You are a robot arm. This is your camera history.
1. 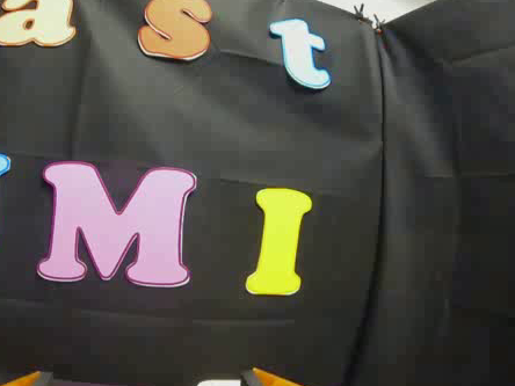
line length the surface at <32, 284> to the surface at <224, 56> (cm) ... 84.1
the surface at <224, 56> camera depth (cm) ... 99.6
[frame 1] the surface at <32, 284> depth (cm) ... 71.3
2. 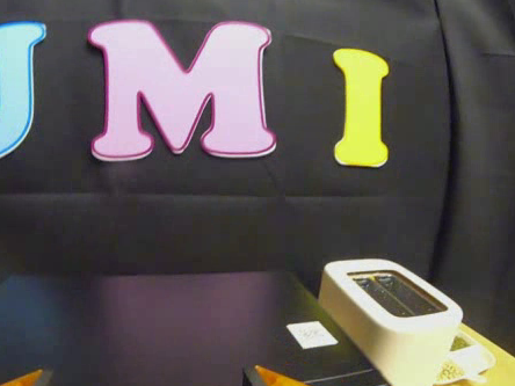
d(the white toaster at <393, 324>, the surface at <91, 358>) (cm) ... 29.6
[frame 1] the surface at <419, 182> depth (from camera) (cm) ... 109.0
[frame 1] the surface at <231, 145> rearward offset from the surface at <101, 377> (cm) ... 21.8
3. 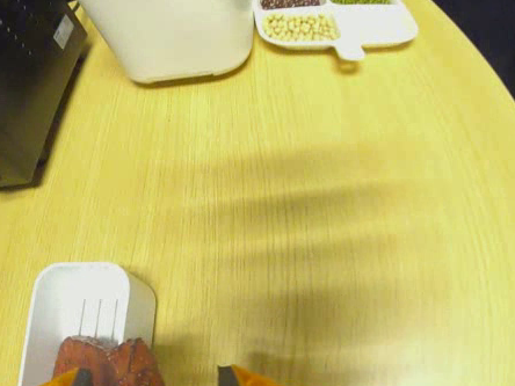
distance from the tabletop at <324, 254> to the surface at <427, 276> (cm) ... 7.3
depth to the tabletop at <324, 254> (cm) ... 24.3
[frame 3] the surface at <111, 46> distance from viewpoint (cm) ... 30.0
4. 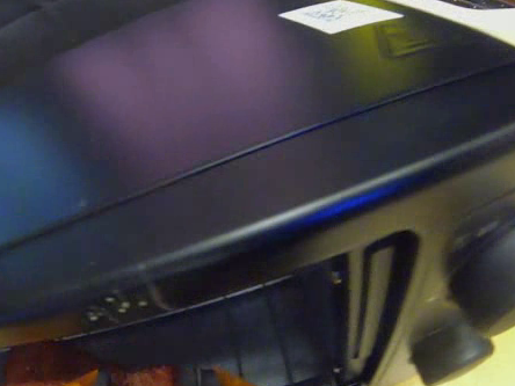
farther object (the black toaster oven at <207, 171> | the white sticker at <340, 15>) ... white sticker
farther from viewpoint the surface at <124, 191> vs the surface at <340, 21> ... surface at <340, 21>
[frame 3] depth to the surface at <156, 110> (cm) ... 33.1
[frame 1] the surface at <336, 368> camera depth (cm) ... 103.8
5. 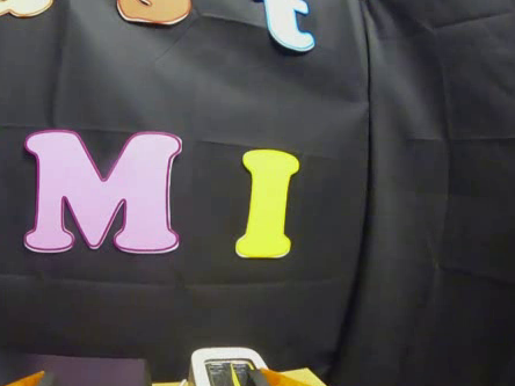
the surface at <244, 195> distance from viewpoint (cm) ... 95.5
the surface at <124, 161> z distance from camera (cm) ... 81.9
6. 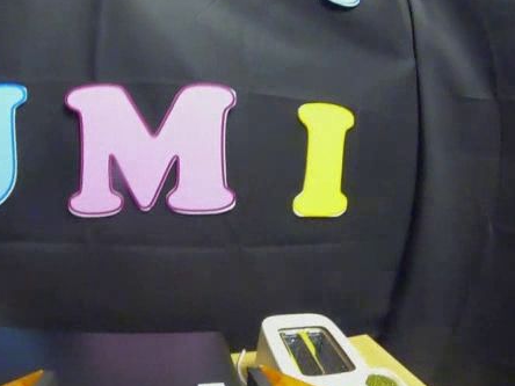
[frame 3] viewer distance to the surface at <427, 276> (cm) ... 22.4
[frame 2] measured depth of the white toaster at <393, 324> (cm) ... 36.1
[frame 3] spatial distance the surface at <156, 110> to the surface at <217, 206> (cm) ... 12.9
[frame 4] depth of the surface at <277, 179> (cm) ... 6.7
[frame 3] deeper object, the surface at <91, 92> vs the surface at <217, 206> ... surface at <91, 92>
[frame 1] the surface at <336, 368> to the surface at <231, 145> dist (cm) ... 81.1
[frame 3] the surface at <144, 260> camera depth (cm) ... 26.1
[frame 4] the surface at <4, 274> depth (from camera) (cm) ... 6.6
